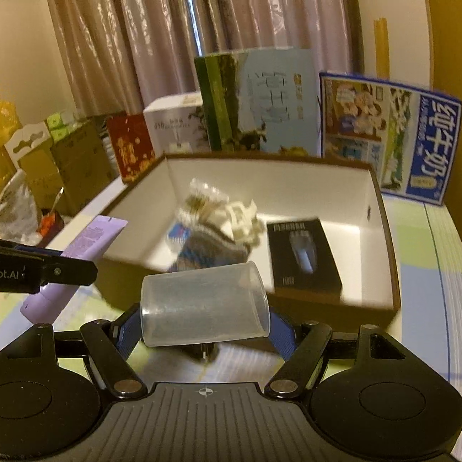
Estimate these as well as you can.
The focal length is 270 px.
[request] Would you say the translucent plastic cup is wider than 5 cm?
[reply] no
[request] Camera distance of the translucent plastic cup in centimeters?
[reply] 12.7 cm
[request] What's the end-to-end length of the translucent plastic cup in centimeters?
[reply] 6.3 cm
